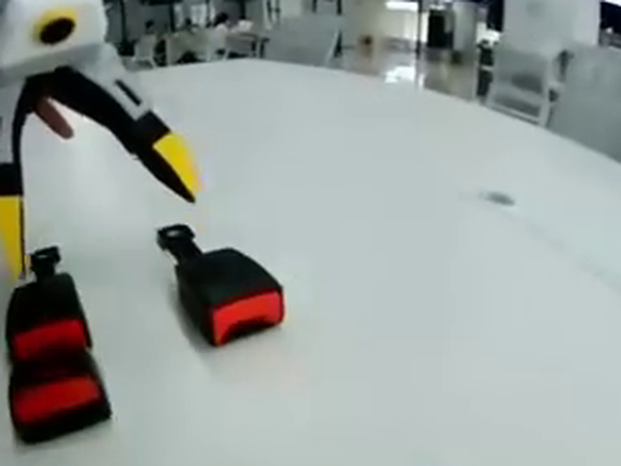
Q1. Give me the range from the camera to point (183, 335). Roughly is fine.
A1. Looks like 24 centimeters.

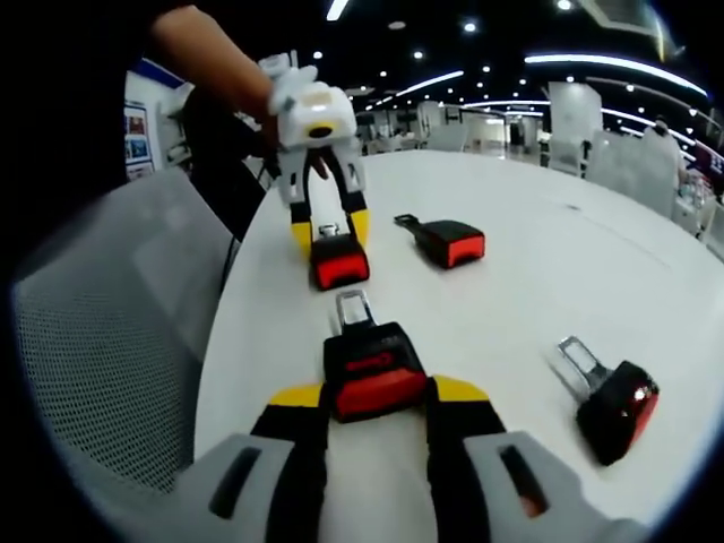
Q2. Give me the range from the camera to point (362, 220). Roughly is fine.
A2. Looks like 25 centimeters.

